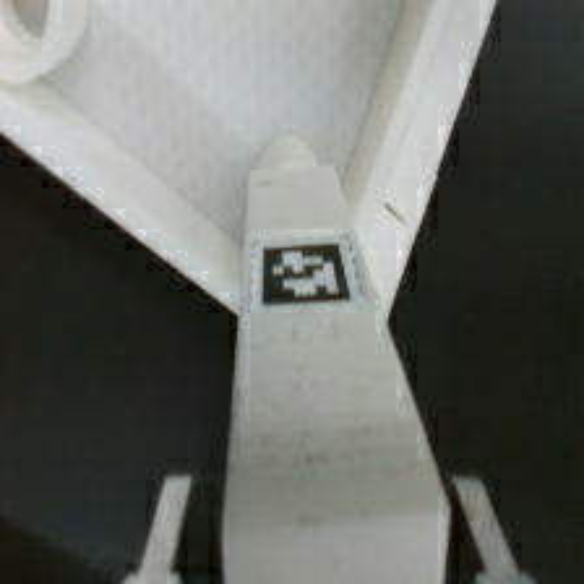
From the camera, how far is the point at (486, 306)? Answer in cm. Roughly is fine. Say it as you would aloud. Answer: Twenty-one centimetres.
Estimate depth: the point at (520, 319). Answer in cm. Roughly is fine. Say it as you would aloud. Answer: Twenty-two centimetres.
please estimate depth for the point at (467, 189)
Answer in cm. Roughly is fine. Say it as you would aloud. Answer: Twenty centimetres.
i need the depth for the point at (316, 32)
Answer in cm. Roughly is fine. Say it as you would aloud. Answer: Seventeen centimetres.
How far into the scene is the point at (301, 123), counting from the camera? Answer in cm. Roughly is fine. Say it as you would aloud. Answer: Eighteen centimetres.
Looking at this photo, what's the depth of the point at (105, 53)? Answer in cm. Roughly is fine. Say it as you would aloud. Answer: Sixteen centimetres.
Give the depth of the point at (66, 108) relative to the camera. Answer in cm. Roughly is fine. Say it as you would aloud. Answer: Sixteen centimetres.
